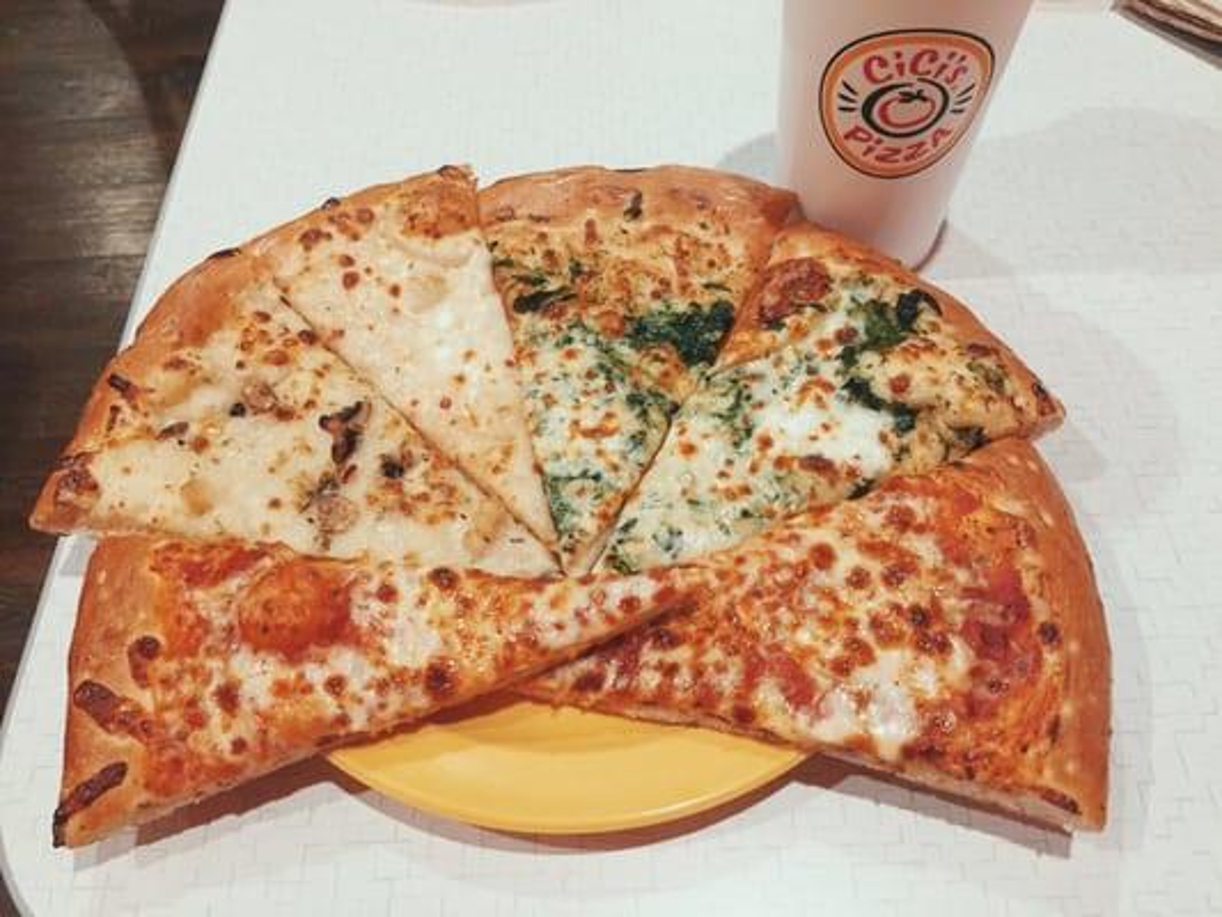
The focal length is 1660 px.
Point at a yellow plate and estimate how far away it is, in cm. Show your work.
Location: (560, 769)
Edge pixels: (331, 759), (789, 769)
Apparent span = sqrt((789 - 331)^2 + (769 - 759)^2) = 458 px
Real span ≈ 12.1 cm
Depth = focal length * real span / apparent span = 1660 * 12.1 / 458 = 43.9 cm
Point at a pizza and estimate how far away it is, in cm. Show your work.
Location: (601, 443)
Edge pixels: (51, 480), (1069, 516)
Apparent span = sqrt((1069 - 51)^2 + (516 - 480)^2) = 1019 px
Real span ≈ 29.1 cm
Depth = focal length * real span / apparent span = 1660 * 29.1 / 1019 = 47.4 cm
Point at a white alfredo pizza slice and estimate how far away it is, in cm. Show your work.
Location: (267, 443)
Edge pixels: (97, 388), (546, 553)
Apparent span = sqrt((546 - 97)^2 + (553 - 388)^2) = 478 px
Real span ≈ 14.0 cm
Depth = focal length * real span / apparent span = 1660 * 14.0 / 478 = 48.6 cm
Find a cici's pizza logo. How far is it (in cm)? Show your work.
Location: (904, 99)
Edge pixels: (828, 138), (991, 53)
Apparent span = sqrt((991 - 828)^2 + (138 - 53)^2) = 184 px
Real span ≈ 5.4 cm
Depth = focal length * real span / apparent span = 1660 * 5.4 / 184 = 48.7 cm
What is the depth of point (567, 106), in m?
0.647
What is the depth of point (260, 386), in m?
0.498
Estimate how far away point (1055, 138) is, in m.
0.617
